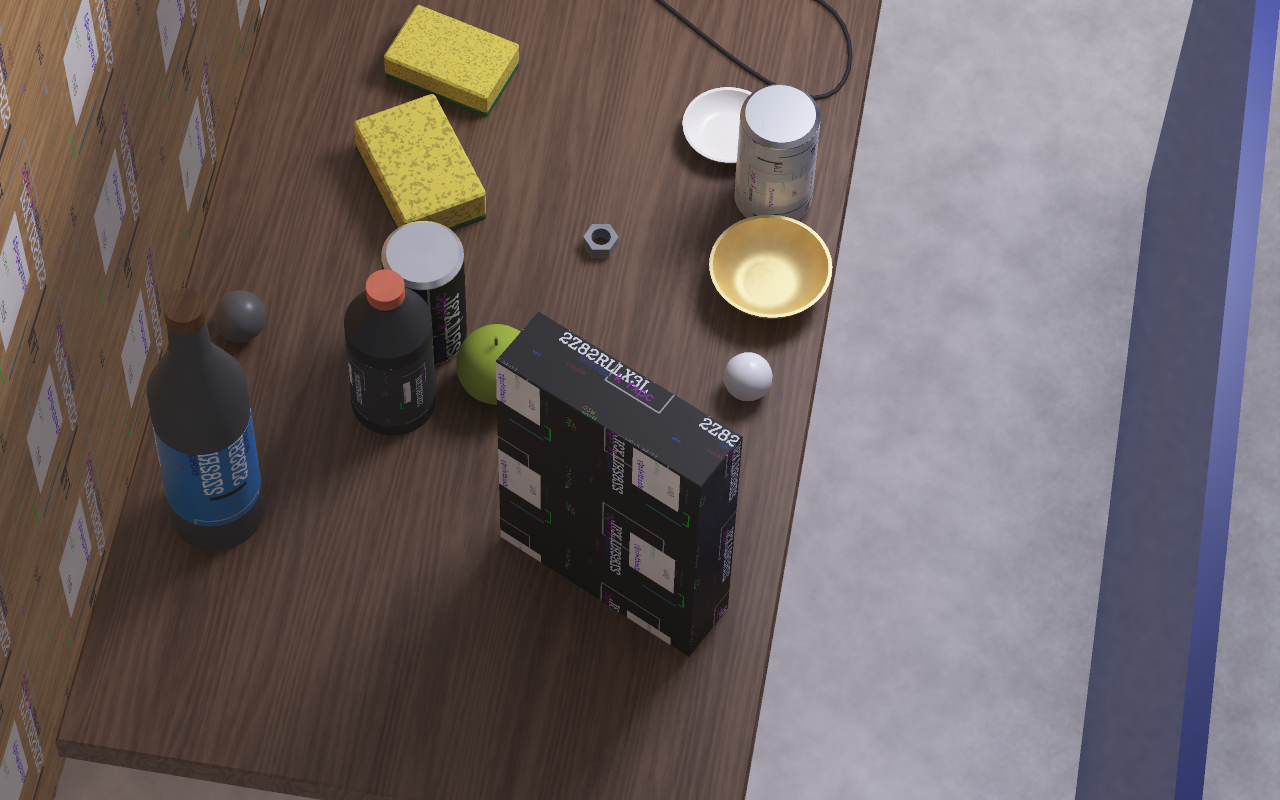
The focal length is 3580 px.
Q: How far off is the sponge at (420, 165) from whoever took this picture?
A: 3.00 meters
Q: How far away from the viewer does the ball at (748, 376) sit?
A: 2.90 meters
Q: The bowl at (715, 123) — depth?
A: 3.07 meters
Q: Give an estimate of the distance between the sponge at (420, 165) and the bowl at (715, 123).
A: 0.26 meters
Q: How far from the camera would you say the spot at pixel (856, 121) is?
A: 3.08 meters
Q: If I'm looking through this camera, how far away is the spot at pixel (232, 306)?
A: 2.92 meters
